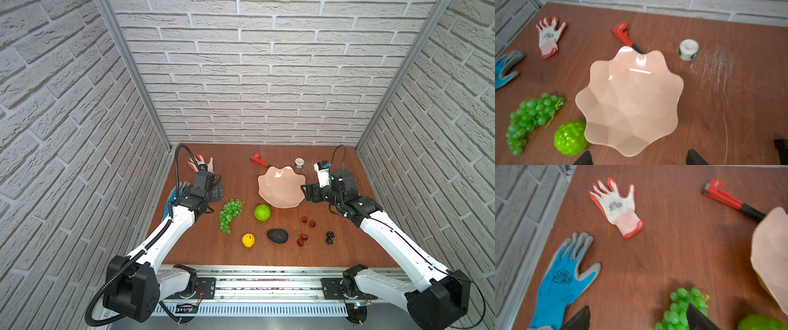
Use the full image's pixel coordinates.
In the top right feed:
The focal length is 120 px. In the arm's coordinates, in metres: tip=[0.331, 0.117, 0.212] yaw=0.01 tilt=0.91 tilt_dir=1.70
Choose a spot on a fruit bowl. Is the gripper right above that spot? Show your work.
Fruit bowl: pixel (640, 59)
Going straight down, the gripper lands at: (650, 150)
Offset right in the picture ≈ -0.017 m
Offset up in the picture ≈ 0.220 m
Picture right, in the arm's axes = (cos(yaw), sin(yaw)) = (cos(0.01), sin(0.01)) = (1.000, 0.010)
Picture up, in the arm's axes = (-sin(yaw), cos(yaw)) = (-0.010, 1.000)
Move = offset right × picture right + offset up × picture up = -0.017 × (1.000, 0.010) + 0.220 × (-0.010, 1.000) = (-0.019, 0.220) m
Target = tip + move = (0.331, 0.117) + (-0.019, 0.220) = (0.312, 0.337) m
Length of the move = √((-0.019)² + 0.220²) = 0.221 m
Lined up (within 0.02 m)? 0.221 ≥ 0.02, so no
